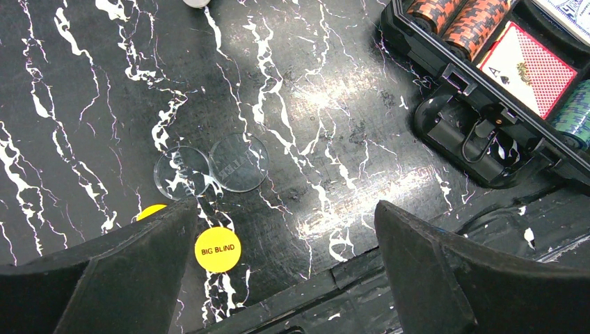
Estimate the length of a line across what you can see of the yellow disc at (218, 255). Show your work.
Physical span ≈ 4.7 cm
Opposite edges: (218, 227), (218, 272)
Apparent span = 272 − 227 = 45 px
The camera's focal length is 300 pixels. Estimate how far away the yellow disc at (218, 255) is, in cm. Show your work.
Depth = focal length × physical span ÷ apparent span = 300 × 4.7 ÷ 45 = 31.3 cm
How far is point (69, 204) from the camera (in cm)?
31.0
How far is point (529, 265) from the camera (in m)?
0.069
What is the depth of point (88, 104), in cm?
31.1
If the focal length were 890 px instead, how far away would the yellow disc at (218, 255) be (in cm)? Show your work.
Depth = focal length × physical span ÷ apparent span = 890 × 4.7 ÷ 45 = 93.0 cm
